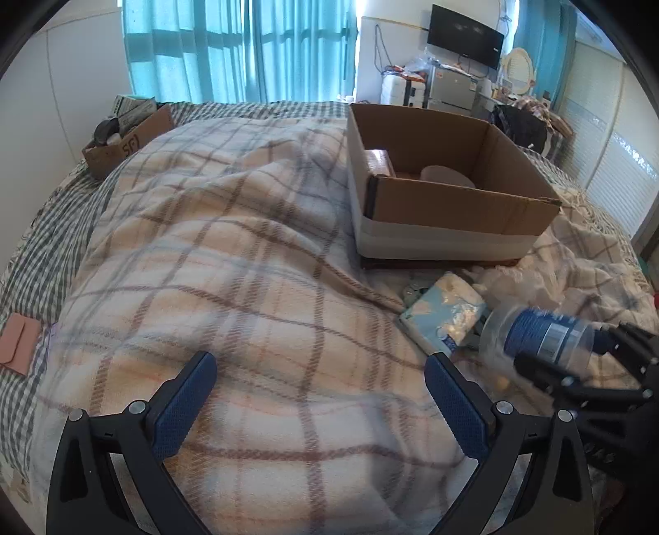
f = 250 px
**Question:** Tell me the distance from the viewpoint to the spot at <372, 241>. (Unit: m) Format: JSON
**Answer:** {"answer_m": 0.215}

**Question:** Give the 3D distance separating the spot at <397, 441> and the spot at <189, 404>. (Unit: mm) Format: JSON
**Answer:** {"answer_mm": 99}

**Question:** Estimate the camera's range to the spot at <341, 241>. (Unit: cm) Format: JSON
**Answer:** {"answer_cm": 23.7}

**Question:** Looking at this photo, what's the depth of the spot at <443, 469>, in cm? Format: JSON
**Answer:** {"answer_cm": 10.0}

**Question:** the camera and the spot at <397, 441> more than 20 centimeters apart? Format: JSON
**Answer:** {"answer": false}

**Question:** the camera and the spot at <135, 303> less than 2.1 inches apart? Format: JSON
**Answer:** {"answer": false}

